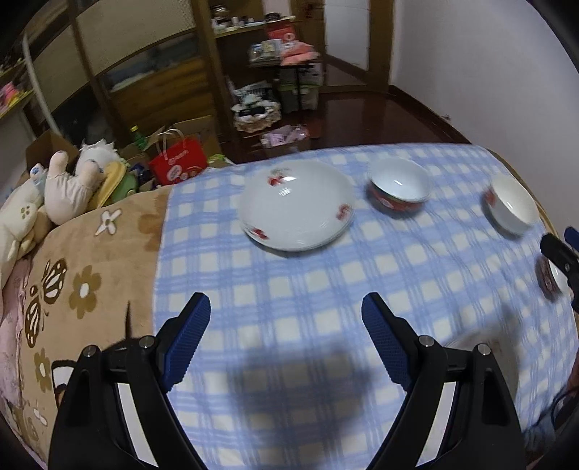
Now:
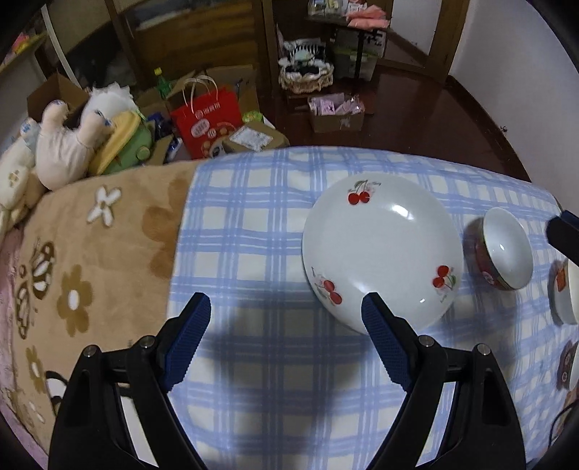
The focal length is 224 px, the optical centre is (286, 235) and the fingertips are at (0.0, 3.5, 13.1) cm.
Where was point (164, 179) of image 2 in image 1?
[151, 197]
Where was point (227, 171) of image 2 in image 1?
[192, 184]
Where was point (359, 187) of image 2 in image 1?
[276, 174]
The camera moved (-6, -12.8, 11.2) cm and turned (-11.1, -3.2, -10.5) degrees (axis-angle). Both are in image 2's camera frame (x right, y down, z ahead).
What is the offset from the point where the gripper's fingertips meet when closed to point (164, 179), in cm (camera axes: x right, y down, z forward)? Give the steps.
Same point in image 1: (151, 197)
Lens distortion: too large to triangulate
Depth by eye ~ 28.9 cm
Right of the camera ~ -18.1 cm
Down from the camera ~ -8.3 cm
From the fingertips = (right, down, depth) - fingertips = (-18.1, -8.3, 28.9) - (0.0, 3.5, 13.1) = (-18.1, -11.8, 15.8) cm
Would the fingertips close on that exact spot? no
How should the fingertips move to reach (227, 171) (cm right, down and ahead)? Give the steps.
Same point in image 1: (192, 184)
Lens distortion: too large to triangulate
Depth by eye ~ 28.1 cm
Right of the camera ~ -7.8 cm
Down from the camera ~ -8.5 cm
From the fingertips = (right, down, depth) - fingertips = (-7.8, -8.5, 28.1) - (0.0, 3.5, 13.1) = (-7.8, -12.0, 15.0) cm
Would the fingertips close on that exact spot? no
